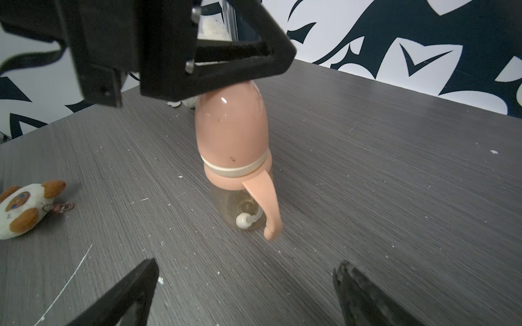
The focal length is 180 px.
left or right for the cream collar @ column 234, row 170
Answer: Aligning the TCP with the cream collar @ column 234, row 170 requires a shift to the left.
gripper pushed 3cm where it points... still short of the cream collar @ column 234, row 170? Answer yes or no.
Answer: Yes.
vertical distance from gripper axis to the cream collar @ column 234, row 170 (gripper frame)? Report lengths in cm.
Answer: On the wrist cam picture, the cream collar @ column 234, row 170 is away from where the fingers aim, vertically, by 2.5cm up.
